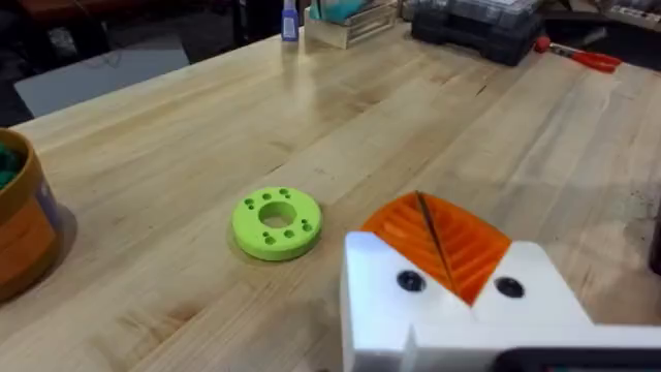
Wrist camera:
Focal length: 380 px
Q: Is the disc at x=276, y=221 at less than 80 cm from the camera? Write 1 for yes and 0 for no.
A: 1
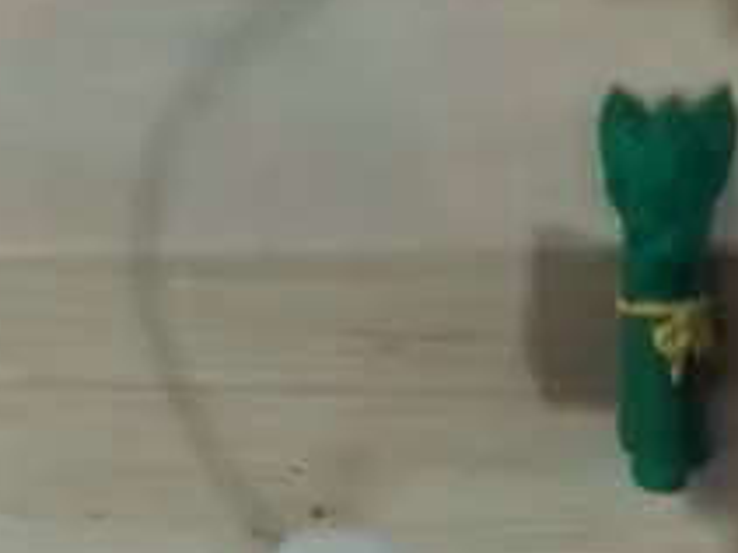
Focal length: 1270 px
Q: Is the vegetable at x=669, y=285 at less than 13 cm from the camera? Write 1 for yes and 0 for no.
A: 0
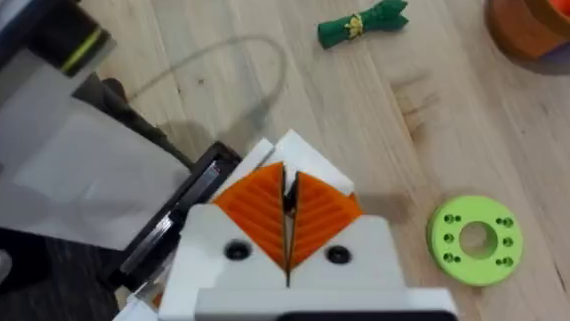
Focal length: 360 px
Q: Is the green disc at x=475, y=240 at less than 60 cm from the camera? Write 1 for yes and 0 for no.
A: 1
